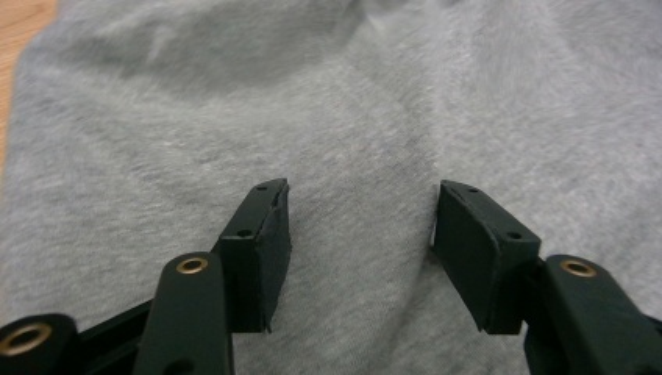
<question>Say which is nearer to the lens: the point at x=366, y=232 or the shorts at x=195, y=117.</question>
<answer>The point at x=366, y=232</answer>
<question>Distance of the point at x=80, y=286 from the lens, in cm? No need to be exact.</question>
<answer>9 centimeters</answer>
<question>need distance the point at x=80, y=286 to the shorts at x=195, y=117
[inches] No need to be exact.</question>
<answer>3 inches</answer>
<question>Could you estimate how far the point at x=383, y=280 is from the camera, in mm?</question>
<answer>97 millimeters</answer>
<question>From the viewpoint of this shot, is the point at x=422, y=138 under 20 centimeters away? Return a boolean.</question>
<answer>True</answer>
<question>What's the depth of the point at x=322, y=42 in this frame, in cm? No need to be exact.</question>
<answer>17 centimeters</answer>
